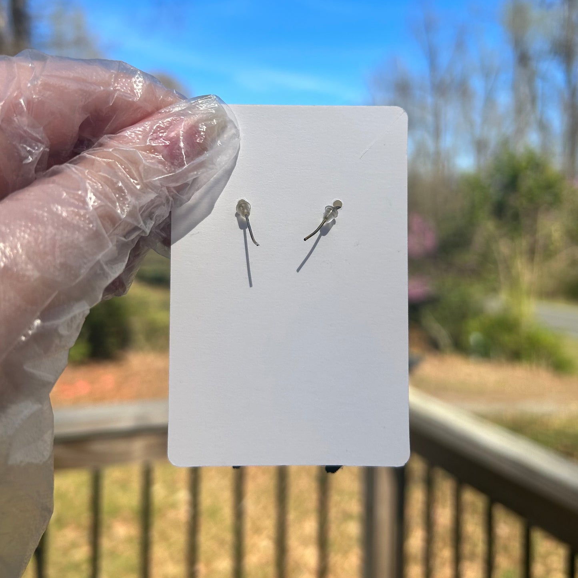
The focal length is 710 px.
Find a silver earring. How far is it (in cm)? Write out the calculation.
Pixel: (245, 214)
Edges: (241, 199), (257, 246)
Size in pixels = √((257 − 241)² + (246 − 199)²) = 50 px
True size ≈ 1.2 cm
Depth = focal length × true size / size in pixels = 710 × 1.2 / 50 = 17.0 cm
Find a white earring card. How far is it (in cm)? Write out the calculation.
Pixel: (296, 299)
Edges: (267, 463), (333, 108)
Size in pixels = √((333 − 267)² + (463 − 108)²) = 361 px
True size ≈ 9.0 cm
Depth = focal length × true size / size in pixels = 710 × 9.0 / 361 = 17.7 cm
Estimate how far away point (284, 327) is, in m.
0.175
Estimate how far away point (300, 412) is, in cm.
17.5
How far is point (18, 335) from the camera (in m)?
0.157
